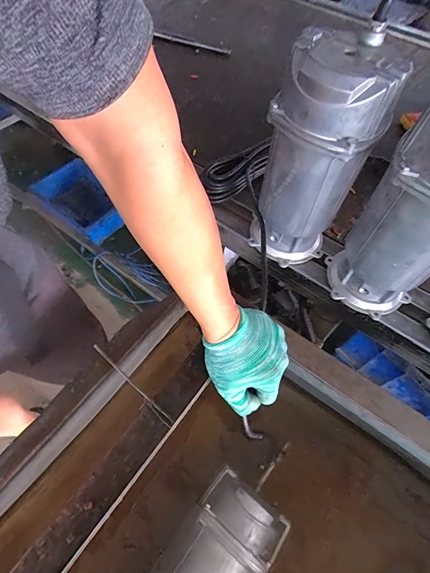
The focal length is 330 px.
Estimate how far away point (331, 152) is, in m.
0.41
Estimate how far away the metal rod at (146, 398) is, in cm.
44.2
